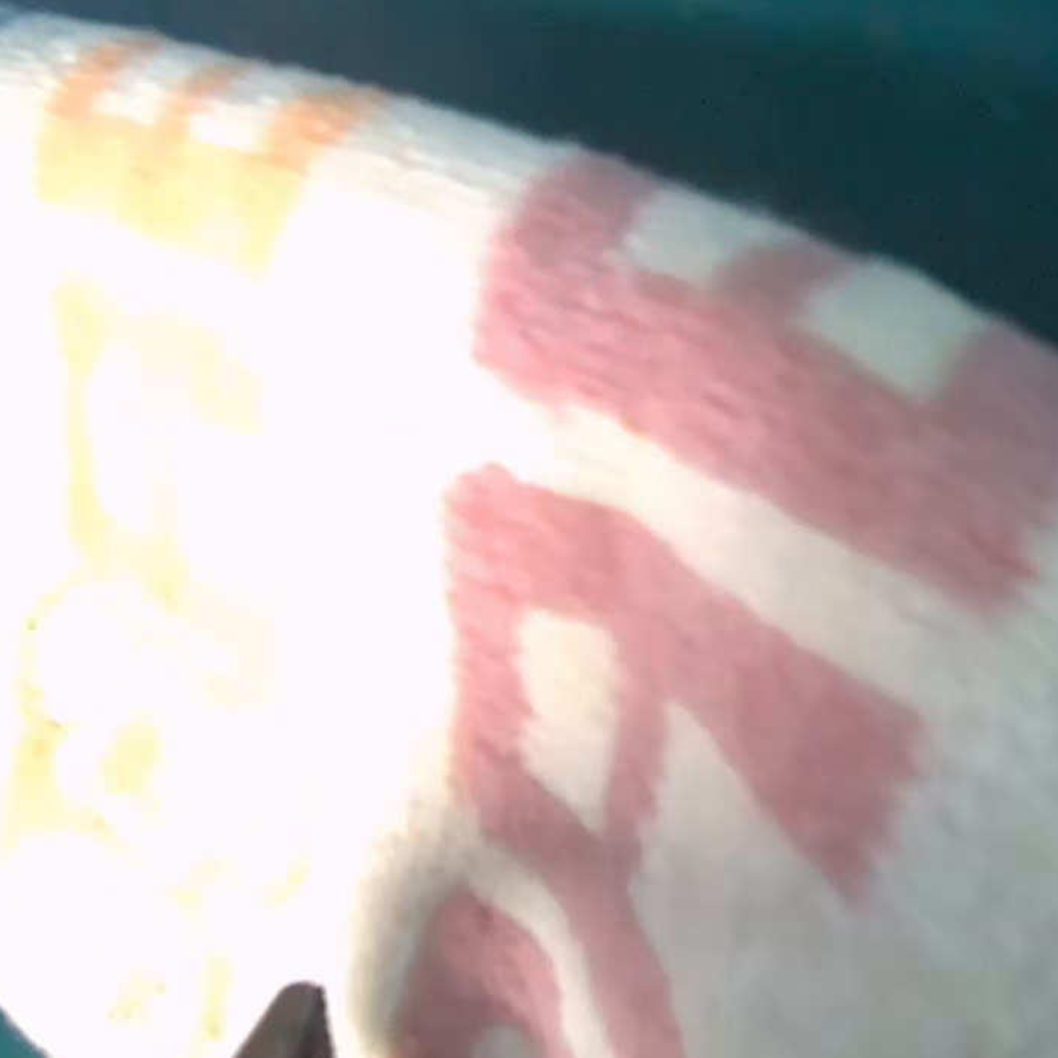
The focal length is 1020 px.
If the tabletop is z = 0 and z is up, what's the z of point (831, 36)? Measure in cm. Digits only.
0.0
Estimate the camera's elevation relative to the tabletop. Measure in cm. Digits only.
8.2
